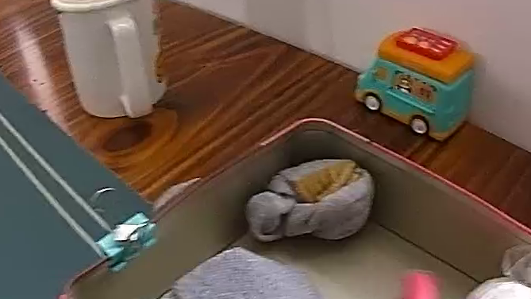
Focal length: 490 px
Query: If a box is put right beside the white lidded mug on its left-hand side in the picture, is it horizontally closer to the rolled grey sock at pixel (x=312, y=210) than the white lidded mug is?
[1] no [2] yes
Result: 1
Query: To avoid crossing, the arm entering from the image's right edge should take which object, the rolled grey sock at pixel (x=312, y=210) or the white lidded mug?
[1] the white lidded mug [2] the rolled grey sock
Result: 2
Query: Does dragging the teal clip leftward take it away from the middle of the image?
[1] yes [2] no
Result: 1
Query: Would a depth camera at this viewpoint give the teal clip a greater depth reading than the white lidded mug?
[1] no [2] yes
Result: 1
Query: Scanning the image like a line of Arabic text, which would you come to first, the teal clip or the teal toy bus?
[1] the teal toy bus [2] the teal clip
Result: 1
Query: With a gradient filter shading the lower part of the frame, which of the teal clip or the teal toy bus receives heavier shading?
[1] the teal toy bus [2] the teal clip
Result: 2
